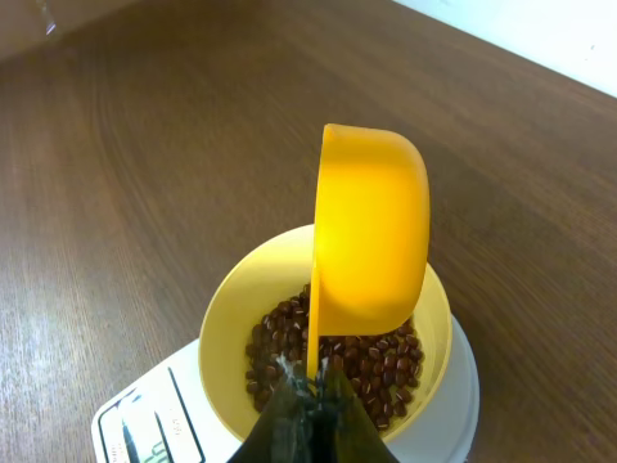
In a vertically flipped version of this photo, is the scale @ (x=157, y=425) on the left or right? Answer in JSON.
=> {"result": "left"}
Is the pixel column number of the scale @ (x=157, y=425) higher than that of the image's centre column? Answer in JSON.
=> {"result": "no"}
